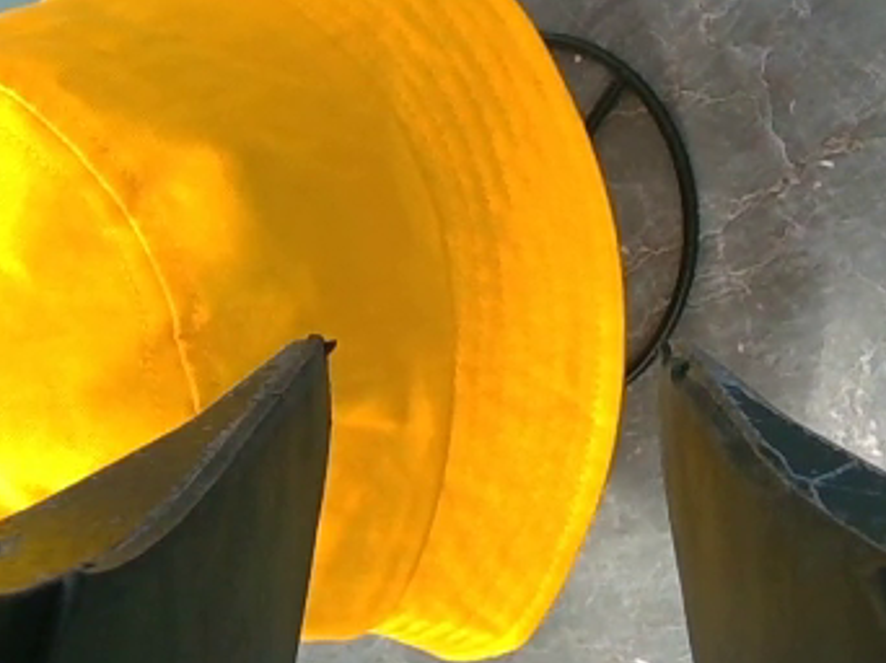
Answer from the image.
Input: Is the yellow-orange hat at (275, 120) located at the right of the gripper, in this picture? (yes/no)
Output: no
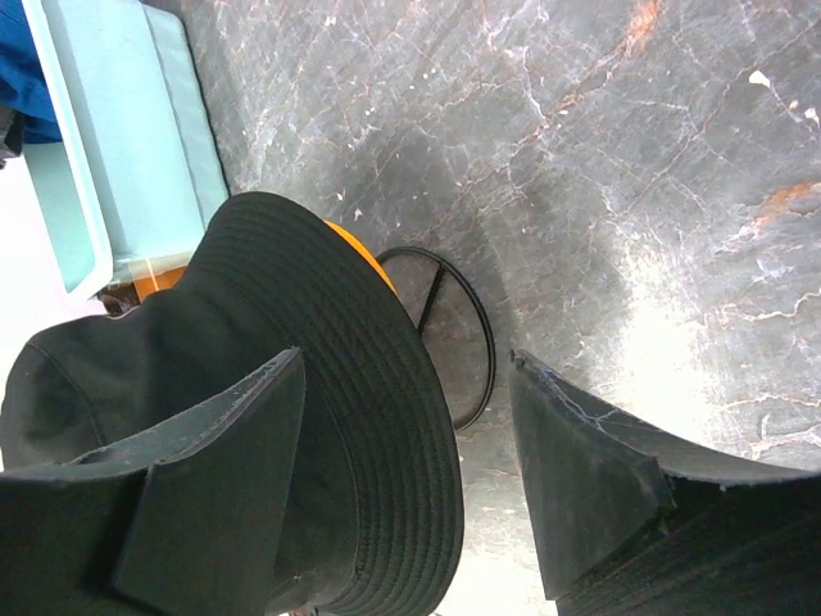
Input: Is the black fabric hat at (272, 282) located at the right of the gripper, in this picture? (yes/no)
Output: no
